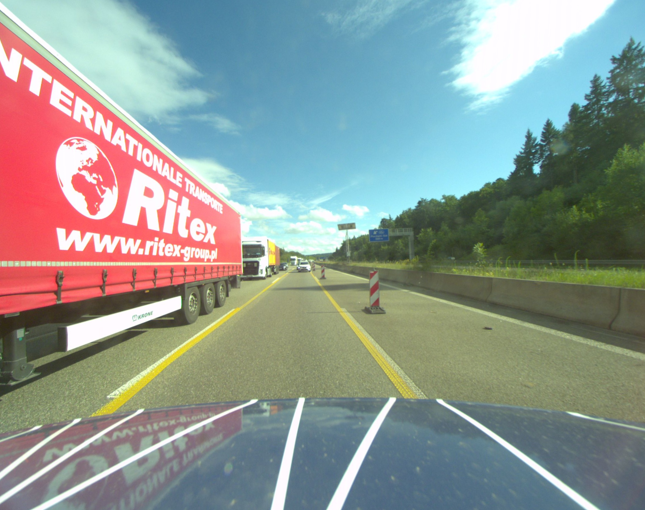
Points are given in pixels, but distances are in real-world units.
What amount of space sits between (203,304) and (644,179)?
34.6 meters

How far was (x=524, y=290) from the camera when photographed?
7957 mm

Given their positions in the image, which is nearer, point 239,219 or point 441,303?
point 441,303

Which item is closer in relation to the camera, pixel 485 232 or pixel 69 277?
pixel 69 277

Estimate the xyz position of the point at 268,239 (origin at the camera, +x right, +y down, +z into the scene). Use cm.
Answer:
(-533, -151, 2522)

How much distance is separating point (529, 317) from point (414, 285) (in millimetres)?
7497

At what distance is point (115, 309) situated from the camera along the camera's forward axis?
180 inches

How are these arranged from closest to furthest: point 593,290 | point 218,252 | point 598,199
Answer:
1. point 593,290
2. point 218,252
3. point 598,199

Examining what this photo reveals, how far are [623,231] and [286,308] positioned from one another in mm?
31776

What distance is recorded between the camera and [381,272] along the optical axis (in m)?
21.9

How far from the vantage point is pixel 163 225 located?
5.20 meters

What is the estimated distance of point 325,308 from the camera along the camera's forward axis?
9392 mm

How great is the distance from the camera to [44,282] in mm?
2673

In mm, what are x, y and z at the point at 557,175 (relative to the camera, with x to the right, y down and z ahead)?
(63220, -21583, 79147)

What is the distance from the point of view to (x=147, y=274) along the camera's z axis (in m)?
4.78

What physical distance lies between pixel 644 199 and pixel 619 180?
2462 mm

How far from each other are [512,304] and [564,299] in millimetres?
1542

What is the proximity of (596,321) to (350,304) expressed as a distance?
20.3 ft

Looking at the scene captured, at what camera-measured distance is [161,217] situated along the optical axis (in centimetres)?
512

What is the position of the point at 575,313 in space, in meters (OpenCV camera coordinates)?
(5.71, 1.34, 6.56)

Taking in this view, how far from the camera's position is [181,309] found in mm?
6106

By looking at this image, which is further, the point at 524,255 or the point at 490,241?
the point at 490,241

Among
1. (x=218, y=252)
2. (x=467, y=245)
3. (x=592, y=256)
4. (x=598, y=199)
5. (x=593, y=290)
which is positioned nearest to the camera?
(x=593, y=290)
